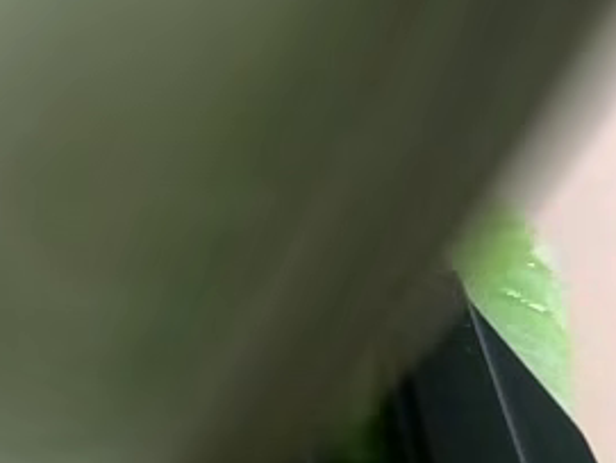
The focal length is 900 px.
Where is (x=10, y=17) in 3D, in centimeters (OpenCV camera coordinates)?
(-3.6, -2.6, 10.5)

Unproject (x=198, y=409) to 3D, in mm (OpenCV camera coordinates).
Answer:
(-9, 15, 79)

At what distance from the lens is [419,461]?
0.213ft

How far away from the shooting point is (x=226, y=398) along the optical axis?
0.096 m

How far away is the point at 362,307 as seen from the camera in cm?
7.5

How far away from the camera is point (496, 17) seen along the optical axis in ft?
0.335

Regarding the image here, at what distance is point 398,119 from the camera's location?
0.099m

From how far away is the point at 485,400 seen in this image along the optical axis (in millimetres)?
69

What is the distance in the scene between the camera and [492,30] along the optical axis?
0.103m

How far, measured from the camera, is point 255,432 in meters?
0.071

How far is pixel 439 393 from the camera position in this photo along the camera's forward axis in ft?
0.226
